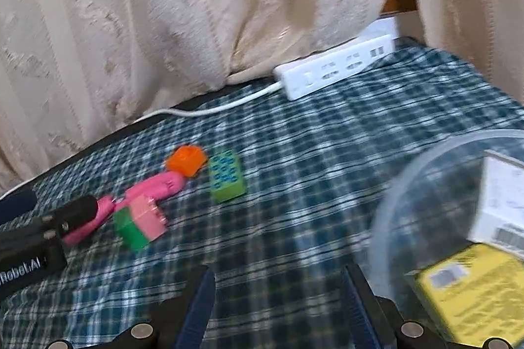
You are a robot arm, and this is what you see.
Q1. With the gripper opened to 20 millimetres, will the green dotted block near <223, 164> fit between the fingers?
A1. no

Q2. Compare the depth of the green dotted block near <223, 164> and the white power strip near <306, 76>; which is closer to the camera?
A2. green dotted block

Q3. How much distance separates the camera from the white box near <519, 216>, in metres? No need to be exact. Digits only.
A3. 0.13

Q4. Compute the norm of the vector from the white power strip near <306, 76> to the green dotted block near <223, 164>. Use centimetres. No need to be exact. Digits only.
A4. 17

